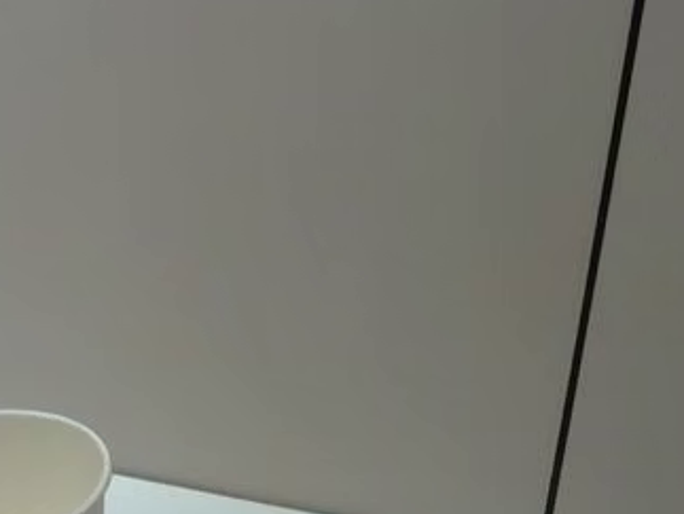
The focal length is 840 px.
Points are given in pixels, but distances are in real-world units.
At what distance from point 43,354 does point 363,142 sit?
221mm

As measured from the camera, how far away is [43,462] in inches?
12.33

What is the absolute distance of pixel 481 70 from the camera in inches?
14.06

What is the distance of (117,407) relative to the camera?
1.518ft

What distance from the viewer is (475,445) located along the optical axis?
16.44 inches

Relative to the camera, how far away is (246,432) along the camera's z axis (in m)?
0.448

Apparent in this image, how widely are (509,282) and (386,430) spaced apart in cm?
10.4

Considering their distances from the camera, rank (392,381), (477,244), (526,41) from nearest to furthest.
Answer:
1. (526,41)
2. (477,244)
3. (392,381)

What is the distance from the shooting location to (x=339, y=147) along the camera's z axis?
383mm

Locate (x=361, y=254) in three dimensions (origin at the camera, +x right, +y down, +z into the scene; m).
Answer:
(0.009, 0.000, 0.398)

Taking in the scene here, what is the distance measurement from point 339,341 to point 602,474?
0.478 feet

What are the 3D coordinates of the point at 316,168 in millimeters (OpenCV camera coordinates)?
(-12, -40, 388)

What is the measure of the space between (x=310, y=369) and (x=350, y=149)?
0.381 feet

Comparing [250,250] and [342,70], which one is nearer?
[342,70]

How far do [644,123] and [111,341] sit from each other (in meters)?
0.286

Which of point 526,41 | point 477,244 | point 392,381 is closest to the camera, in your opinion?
point 526,41

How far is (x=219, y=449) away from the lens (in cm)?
45.6

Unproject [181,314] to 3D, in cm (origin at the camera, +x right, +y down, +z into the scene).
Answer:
(-8.4, 3.0, 43.2)

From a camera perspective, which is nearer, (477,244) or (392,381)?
(477,244)

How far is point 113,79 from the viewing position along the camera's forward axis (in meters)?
0.397

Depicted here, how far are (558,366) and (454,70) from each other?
0.145m

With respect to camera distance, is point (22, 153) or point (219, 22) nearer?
point (219, 22)

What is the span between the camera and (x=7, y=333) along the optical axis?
0.462 metres
